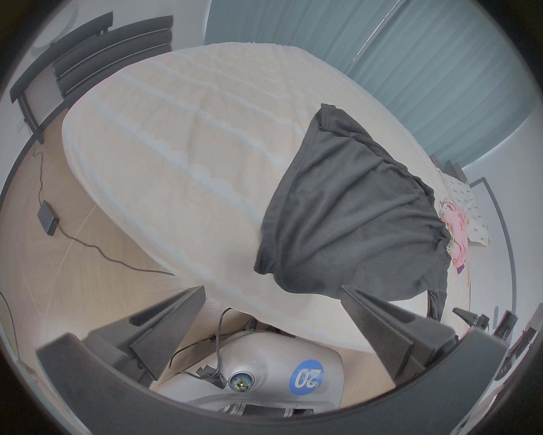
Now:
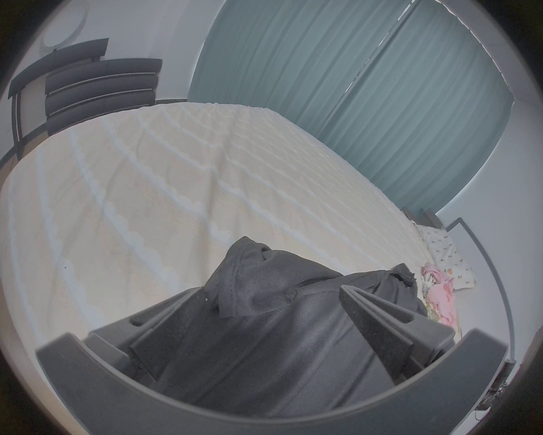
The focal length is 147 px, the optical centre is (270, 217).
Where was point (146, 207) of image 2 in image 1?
[251, 95]
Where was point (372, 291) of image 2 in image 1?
[397, 175]
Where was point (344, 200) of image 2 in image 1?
[374, 122]
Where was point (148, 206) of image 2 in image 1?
[252, 95]
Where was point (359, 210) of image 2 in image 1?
[387, 133]
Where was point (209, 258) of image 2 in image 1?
[299, 120]
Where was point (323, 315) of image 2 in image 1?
[366, 163]
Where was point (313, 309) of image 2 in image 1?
[360, 158]
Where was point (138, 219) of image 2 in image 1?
[249, 99]
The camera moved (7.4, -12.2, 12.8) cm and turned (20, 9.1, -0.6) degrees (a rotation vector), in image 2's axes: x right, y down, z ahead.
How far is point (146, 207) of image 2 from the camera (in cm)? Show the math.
In image 1: (251, 95)
Lens distortion: too large to triangulate
Depth by eye ≈ 14.1 cm
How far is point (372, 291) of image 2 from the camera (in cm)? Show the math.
In image 1: (397, 175)
Lens distortion: too large to triangulate
Depth by eye ≈ 21.2 cm
